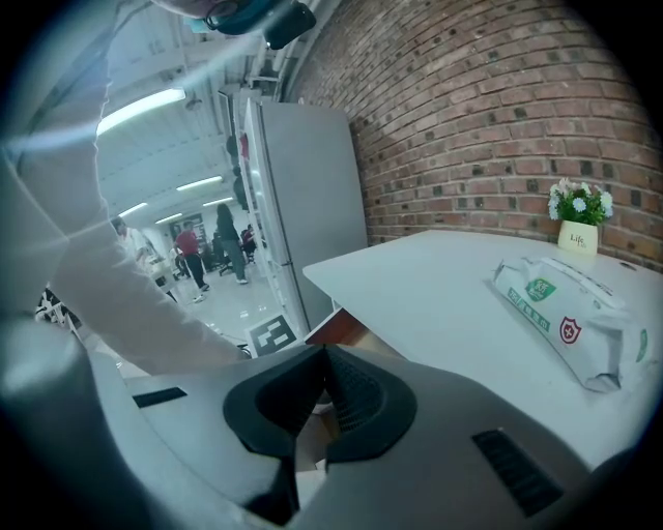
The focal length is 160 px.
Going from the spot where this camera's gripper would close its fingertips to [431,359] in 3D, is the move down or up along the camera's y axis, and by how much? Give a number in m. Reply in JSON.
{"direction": "down", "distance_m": 0.027}

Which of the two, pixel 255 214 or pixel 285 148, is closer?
pixel 285 148

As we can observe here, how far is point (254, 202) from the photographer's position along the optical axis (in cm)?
103.5

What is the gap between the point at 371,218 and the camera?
92.5 cm

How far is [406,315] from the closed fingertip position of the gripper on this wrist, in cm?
11.4

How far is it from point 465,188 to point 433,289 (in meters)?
0.513

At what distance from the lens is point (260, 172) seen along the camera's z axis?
590mm

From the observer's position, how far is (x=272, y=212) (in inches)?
25.65

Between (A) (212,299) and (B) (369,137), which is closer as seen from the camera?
(B) (369,137)

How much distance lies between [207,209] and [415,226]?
4.537 m

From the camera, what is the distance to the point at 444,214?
0.536m

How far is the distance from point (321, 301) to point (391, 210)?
0.625 m

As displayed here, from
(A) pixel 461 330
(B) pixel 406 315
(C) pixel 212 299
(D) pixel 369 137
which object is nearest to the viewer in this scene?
(A) pixel 461 330

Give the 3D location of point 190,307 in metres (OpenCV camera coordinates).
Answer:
(-2.365, 0.724, 2.055)

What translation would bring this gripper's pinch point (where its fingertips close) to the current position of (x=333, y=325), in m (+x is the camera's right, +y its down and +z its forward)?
(0.013, 0.117, 0.314)

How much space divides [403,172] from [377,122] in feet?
1.040

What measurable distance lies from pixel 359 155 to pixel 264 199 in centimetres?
62.2

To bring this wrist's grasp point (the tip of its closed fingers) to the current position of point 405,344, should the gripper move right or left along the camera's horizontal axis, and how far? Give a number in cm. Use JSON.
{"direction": "right", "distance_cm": 7.8}

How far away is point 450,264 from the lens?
0.865ft

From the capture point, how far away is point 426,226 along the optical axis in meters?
0.626

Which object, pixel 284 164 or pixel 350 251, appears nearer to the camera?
pixel 284 164

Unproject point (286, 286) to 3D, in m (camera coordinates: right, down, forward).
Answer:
(-0.226, 0.109, 0.776)

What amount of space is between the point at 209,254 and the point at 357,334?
4505mm

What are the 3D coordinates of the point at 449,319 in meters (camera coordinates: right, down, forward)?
(0.128, 0.059, 0.140)

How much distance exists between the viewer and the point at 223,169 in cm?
291.1

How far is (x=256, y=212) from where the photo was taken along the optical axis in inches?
42.05

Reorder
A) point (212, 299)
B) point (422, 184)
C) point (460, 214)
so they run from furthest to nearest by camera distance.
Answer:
1. point (212, 299)
2. point (422, 184)
3. point (460, 214)
